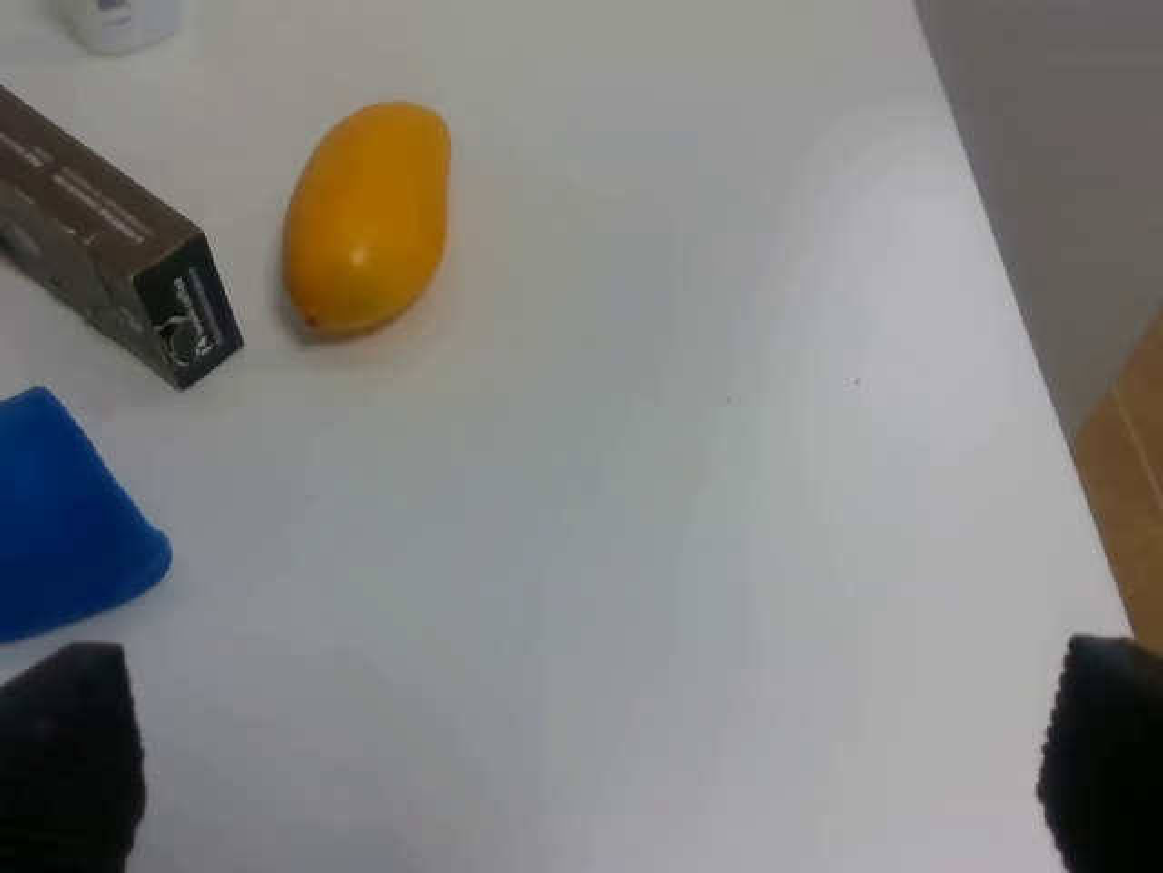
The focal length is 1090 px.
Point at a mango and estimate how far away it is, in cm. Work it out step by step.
Location: (366, 219)
Edges: (286, 218), (448, 223)
Size in pixels = sqrt((448 - 286)^2 + (223 - 218)^2) = 162 px
True size: about 6.7 cm
Distance = focal length * true size / size in pixels = 1090 * 6.7 / 162 = 45.1 cm
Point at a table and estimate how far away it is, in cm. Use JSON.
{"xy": [727, 457], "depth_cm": 43.9}
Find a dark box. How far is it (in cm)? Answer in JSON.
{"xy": [109, 255], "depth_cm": 40.6}
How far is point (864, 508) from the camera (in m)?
0.42
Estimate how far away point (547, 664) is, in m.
0.39
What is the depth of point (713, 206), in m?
0.52
